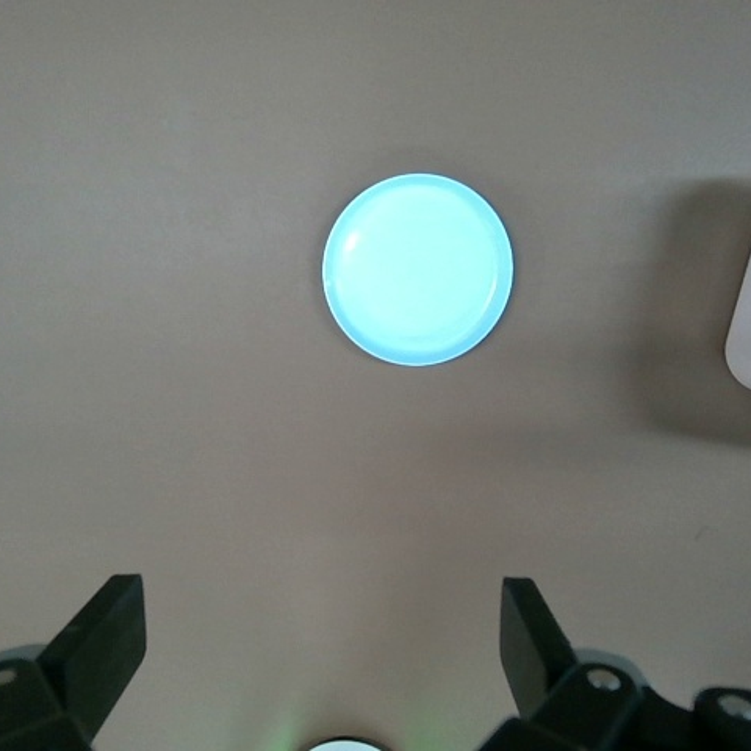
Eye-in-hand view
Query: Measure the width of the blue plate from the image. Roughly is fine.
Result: about 7 inches
